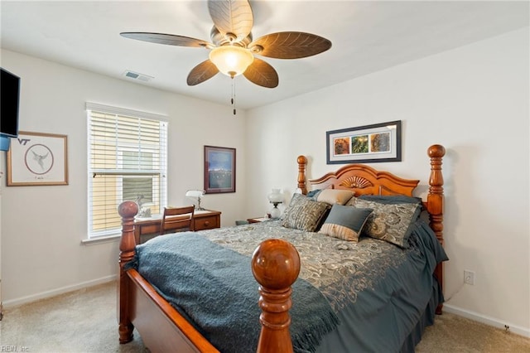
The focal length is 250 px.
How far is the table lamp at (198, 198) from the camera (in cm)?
358.1
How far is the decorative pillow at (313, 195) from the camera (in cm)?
303.5
